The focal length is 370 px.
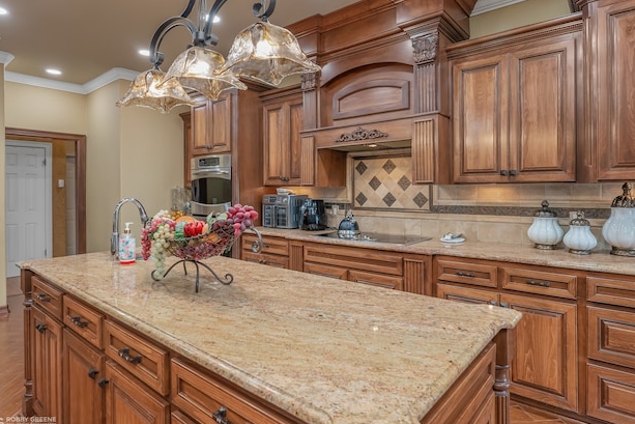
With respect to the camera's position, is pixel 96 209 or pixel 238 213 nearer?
pixel 238 213

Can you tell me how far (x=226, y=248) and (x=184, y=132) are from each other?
14.0ft

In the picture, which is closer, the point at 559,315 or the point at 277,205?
the point at 559,315

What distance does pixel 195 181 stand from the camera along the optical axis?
169 inches

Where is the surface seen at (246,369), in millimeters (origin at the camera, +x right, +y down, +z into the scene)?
(-164, 362, 855)

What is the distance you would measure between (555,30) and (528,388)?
89.2 inches

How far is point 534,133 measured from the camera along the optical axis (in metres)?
2.52

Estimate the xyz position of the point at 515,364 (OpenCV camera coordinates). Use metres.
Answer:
(1.22, 0.94, 2.32)

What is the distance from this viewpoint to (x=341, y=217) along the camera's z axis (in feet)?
12.8

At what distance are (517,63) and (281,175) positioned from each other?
7.57 ft

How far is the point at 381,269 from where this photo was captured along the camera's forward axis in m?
2.82

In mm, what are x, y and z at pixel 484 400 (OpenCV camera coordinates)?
(492, 557, 1108)

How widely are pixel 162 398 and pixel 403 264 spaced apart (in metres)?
1.94

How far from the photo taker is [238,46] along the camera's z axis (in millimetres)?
1506

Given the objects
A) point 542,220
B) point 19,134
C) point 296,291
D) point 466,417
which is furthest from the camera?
point 19,134

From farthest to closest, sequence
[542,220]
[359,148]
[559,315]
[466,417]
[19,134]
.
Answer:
1. [19,134]
2. [359,148]
3. [542,220]
4. [559,315]
5. [466,417]

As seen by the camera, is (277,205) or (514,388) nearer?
(514,388)

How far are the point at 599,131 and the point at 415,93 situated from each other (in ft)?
4.01

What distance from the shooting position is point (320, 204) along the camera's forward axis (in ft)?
12.8

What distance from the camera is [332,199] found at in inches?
156

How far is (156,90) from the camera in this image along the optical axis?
1.88m

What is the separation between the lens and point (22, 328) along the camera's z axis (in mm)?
3664

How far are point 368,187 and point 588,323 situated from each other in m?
2.08
